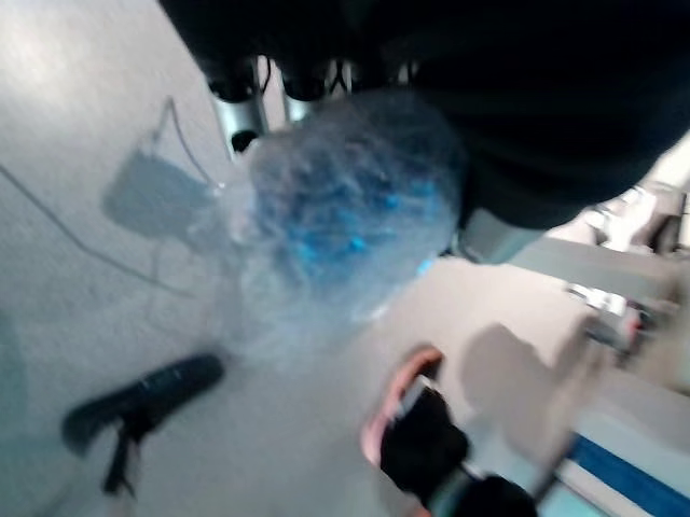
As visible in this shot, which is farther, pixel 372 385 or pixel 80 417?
pixel 372 385

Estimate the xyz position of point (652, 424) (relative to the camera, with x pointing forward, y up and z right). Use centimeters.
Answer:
(23.7, -10.4, 21.1)

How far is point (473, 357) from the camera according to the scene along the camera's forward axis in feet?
3.263

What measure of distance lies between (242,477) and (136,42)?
0.703 meters

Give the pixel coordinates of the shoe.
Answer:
[156,399]

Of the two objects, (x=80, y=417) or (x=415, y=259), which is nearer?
(x=415, y=259)

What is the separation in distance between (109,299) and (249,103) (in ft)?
1.438

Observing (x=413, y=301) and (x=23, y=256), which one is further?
(x=413, y=301)

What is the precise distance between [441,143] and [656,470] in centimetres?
29.7

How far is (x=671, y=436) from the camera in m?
0.228

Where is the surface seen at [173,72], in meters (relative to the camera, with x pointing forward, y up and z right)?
(0.413, 0.249, -0.217)

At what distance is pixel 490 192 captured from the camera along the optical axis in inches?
3.21

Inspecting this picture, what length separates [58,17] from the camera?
0.346 meters

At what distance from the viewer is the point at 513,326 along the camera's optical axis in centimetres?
109.6

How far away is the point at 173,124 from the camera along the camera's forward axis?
1.402 ft

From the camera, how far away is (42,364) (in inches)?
16.37

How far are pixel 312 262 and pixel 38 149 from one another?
0.451m

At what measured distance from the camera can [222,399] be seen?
0.577 metres
